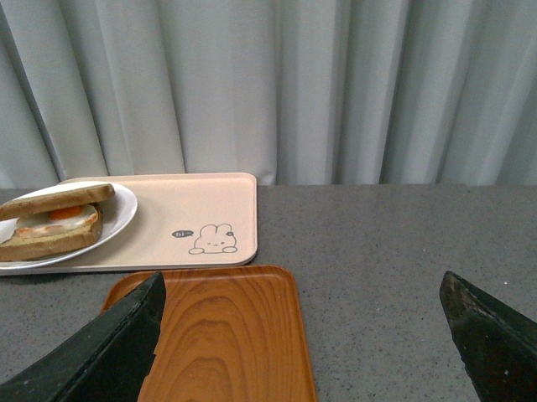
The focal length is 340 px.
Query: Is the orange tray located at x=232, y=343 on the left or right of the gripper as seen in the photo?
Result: Going by the photo, left.
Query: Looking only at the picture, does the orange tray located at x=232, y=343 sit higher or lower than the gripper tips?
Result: In the picture, the orange tray located at x=232, y=343 appears lower than the gripper tips.
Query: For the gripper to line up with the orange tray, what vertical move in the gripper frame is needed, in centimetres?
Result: 22.7 cm down relative to the gripper axis.
